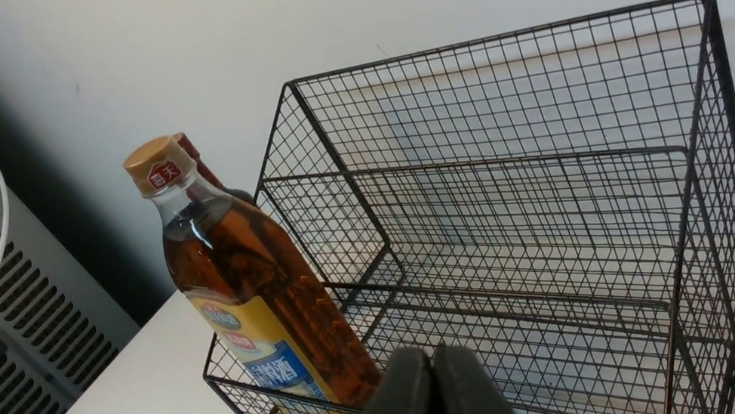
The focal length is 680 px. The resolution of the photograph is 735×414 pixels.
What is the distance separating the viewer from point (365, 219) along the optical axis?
75.2cm

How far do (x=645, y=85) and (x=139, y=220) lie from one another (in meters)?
0.812

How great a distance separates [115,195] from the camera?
42.15 inches

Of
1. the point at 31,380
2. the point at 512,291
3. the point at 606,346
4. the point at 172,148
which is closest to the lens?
the point at 172,148

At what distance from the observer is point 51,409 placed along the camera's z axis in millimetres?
1051

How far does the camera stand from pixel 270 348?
0.481 meters

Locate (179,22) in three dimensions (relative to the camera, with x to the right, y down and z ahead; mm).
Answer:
(-193, -191, 729)

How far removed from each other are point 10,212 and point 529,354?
792 mm

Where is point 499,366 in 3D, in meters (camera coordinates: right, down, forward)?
(0.109, 0.132, 0.560)

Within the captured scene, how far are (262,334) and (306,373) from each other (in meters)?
0.048

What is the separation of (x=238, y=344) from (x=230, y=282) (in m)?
0.061

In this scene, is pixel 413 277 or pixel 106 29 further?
pixel 106 29

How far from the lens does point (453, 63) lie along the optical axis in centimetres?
58.7

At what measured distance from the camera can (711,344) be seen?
0.456 meters

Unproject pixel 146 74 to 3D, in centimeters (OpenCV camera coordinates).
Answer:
(-25.6, -15.4, 82.1)

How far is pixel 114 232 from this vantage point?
1.166m

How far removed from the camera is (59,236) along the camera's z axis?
1.231 metres

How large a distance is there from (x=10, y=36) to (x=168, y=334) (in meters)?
0.431

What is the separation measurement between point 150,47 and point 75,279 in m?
0.466

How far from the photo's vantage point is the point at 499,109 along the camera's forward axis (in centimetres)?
59.4

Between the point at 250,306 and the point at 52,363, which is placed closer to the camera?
the point at 250,306

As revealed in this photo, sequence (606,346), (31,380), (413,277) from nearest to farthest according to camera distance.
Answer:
(606,346) → (413,277) → (31,380)
